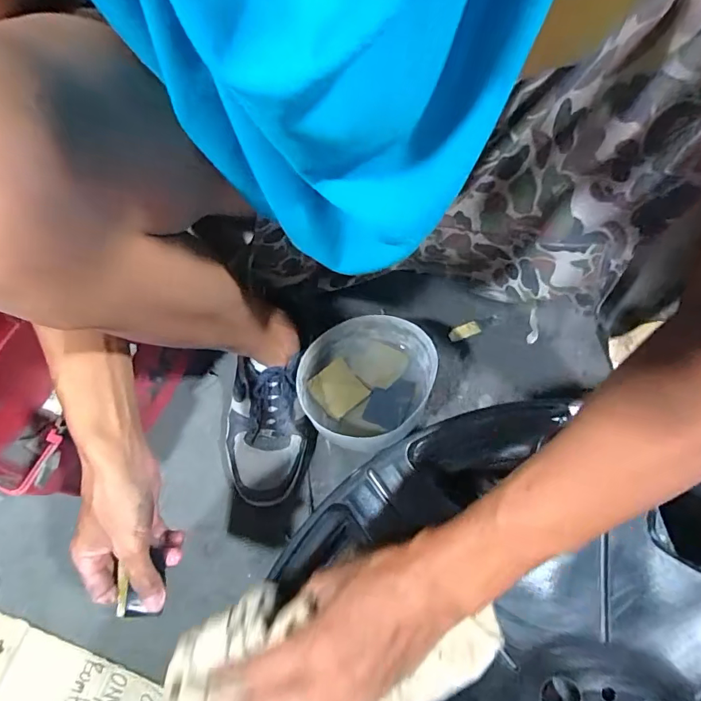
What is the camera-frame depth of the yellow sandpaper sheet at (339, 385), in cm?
58.8
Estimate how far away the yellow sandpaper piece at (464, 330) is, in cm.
66.8
